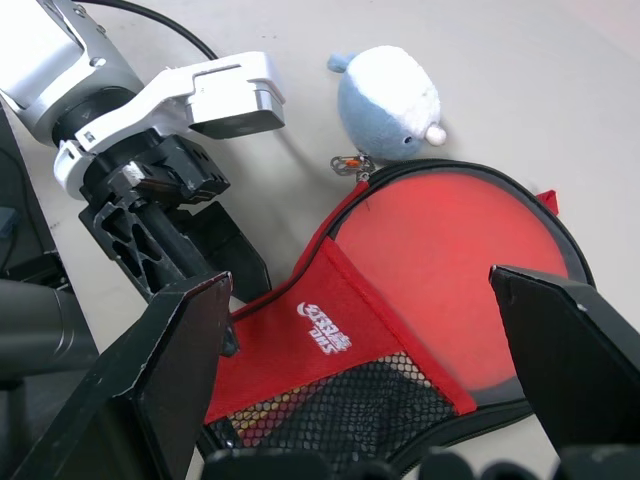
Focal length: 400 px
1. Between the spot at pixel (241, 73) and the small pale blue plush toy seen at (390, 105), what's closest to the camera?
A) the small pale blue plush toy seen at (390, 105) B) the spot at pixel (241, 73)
B) the spot at pixel (241, 73)
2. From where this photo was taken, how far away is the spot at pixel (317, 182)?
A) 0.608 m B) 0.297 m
B) 0.297 m
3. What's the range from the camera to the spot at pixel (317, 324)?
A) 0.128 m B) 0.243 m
B) 0.243 m
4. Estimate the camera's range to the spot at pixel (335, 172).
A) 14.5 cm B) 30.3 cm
B) 30.3 cm
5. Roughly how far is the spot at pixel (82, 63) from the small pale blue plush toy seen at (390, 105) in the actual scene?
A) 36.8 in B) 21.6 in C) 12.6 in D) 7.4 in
D) 7.4 in
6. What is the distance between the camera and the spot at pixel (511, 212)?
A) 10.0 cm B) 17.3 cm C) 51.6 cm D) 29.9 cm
D) 29.9 cm
